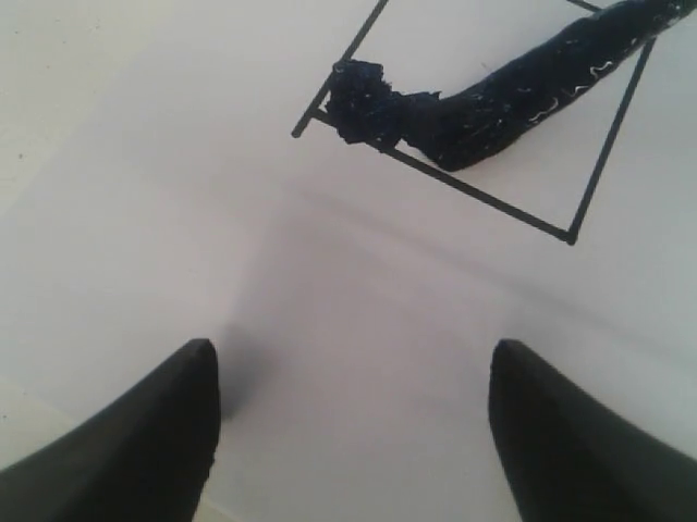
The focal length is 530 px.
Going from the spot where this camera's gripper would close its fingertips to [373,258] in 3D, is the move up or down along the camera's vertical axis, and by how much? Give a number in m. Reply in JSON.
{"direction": "up", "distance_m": 0.026}

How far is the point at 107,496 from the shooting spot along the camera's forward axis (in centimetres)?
6.9

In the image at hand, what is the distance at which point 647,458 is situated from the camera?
0.240ft

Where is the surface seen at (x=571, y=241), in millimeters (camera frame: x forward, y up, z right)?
(147, -1, 61)

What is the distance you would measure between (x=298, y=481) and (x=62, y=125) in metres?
0.116

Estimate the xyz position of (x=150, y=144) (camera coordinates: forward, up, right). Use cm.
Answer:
(15.2, 2.6, -5.5)

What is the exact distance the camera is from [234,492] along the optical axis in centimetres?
12.4

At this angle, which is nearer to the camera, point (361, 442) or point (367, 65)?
point (361, 442)

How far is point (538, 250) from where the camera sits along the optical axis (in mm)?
146

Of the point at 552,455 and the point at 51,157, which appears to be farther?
the point at 51,157

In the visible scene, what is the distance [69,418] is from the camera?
12.8cm

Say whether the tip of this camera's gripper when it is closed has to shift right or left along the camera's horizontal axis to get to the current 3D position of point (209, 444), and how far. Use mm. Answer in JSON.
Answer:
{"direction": "left", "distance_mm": 30}

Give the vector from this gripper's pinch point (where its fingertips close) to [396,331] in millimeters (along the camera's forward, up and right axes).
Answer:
(17, 8, 11)

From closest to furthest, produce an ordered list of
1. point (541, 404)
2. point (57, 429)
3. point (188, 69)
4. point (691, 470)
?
point (691, 470), point (541, 404), point (57, 429), point (188, 69)

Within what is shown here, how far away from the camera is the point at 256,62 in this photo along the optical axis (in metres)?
0.162

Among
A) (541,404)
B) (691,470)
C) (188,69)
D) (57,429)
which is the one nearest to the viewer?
(691,470)

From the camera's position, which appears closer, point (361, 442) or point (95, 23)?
point (361, 442)

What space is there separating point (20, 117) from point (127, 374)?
3.20 inches

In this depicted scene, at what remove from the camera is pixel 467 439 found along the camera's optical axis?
12.9cm

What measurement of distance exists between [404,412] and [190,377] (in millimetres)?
55

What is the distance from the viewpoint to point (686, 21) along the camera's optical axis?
0.172 m

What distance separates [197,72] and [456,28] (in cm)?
8.1

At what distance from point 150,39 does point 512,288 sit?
0.420 feet

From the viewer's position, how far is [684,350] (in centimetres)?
13.7

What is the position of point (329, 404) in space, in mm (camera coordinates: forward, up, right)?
(131, -41, -4)

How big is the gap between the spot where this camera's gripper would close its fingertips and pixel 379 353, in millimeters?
17

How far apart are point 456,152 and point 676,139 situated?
0.066 m
